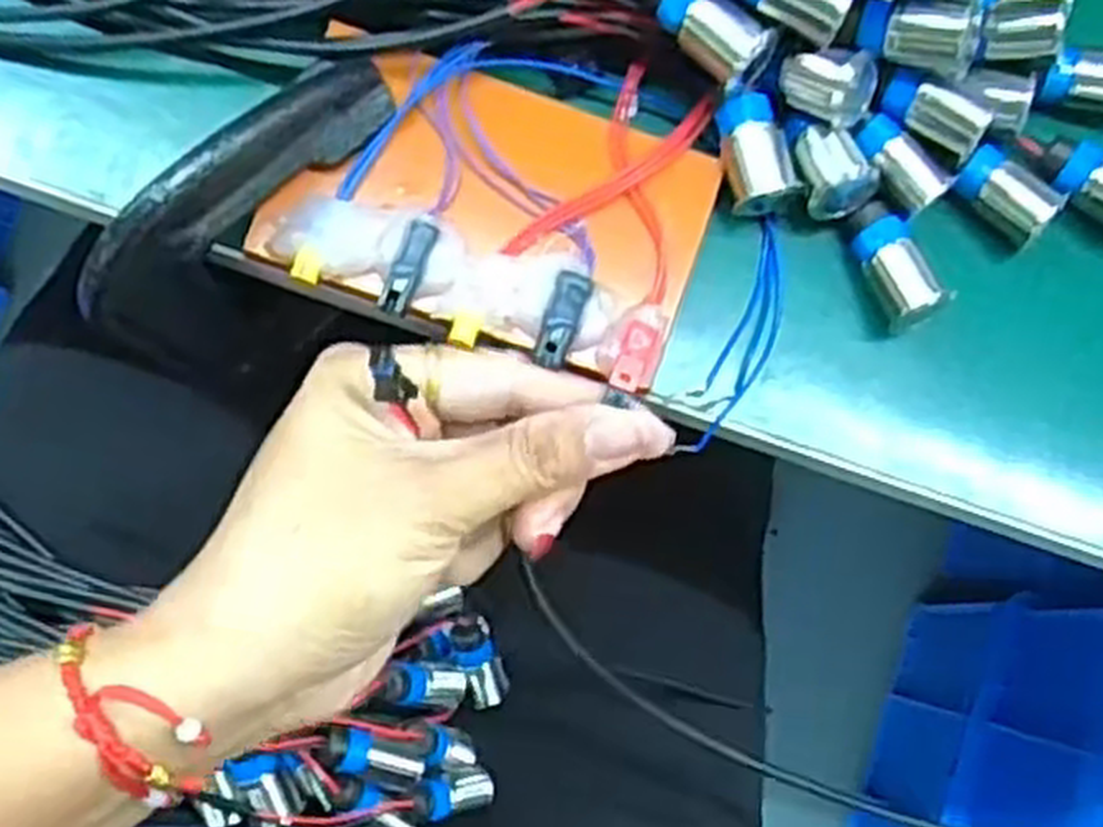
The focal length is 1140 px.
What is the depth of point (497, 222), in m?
0.306
